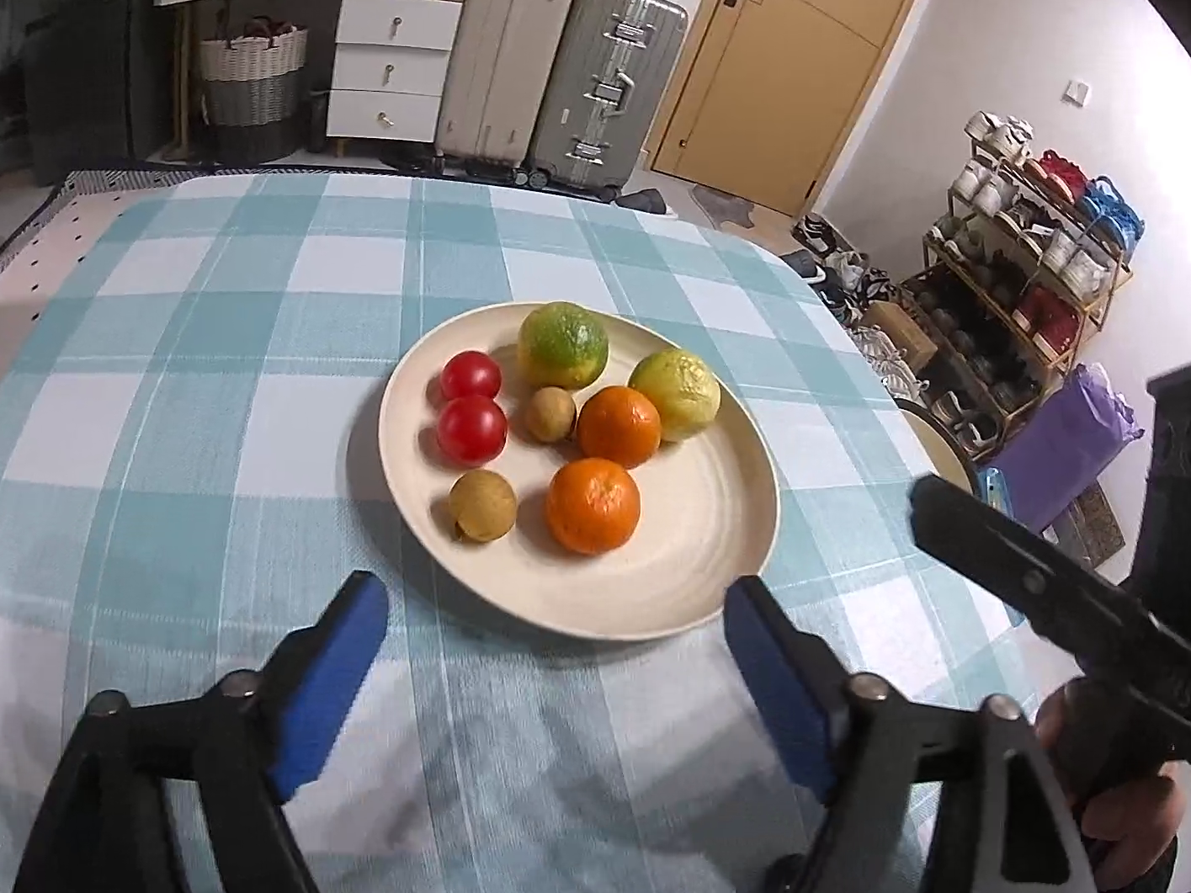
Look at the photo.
Operator: What's the straight distance from the cream plate @ (703, 570) over to the green citrus @ (561, 344), in mm? Answer in a sentence.
Robot: The direct distance between the cream plate @ (703, 570) and the green citrus @ (561, 344) works out to 144 mm.
Operator: How far is the cream plate @ (703, 570) from where the picture was taken, in mm? Answer in a sentence.
Robot: Seen from the camera, the cream plate @ (703, 570) lies at a depth of 262 mm.
Operator: Of the two, the round table @ (147, 417) and the woven basket @ (251, 91), which one is farther back? Answer in a sentence.
Robot: For the round table @ (147, 417) versus the woven basket @ (251, 91), the deeper object is the woven basket.
Operator: closer to camera: the yellow-green citrus @ (673, 394) or the door @ (805, 55)? Answer in a sentence.
Robot: Between the yellow-green citrus @ (673, 394) and the door @ (805, 55), the one closer to the camera is the yellow-green citrus.
Operator: How much is the width of the green citrus @ (561, 344), in mm? Answer in a sentence.
Robot: The span of the green citrus @ (561, 344) from edge to edge is 52 mm.
Operator: distance from the woven basket @ (251, 91) to the door @ (805, 55), in mm? Answer in a sentence.
Robot: Measured in 3D, the distance from the woven basket @ (251, 91) to the door @ (805, 55) is 2422 mm.
